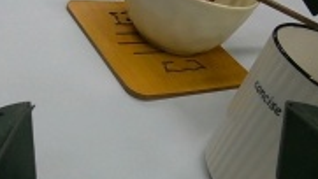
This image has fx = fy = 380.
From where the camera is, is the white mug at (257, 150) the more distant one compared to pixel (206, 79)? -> No.
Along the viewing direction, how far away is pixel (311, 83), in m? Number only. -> 0.178
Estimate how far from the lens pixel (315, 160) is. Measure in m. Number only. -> 0.086
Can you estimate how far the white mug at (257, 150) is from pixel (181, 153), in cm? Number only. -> 5.9
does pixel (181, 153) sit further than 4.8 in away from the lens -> Yes.
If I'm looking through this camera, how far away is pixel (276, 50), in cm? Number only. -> 19.4
